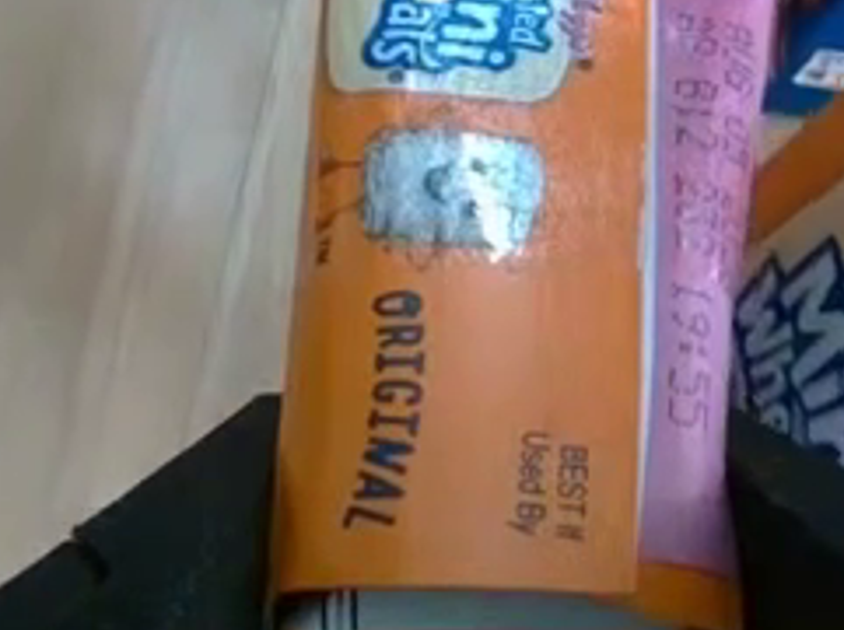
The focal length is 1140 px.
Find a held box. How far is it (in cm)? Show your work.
Position in the image: (513, 295)
Edge pixels: (299, 290), (726, 311)
Apparent span = √((726 - 299)² + (311 - 290)²) = 428 px
Real span ≈ 3.4 cm
Distance = focal length × real span / apparent span = 1140 × 3.4 / 428 = 9.1 cm
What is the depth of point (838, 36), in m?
0.223
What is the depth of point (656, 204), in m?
0.092
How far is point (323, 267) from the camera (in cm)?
9.0
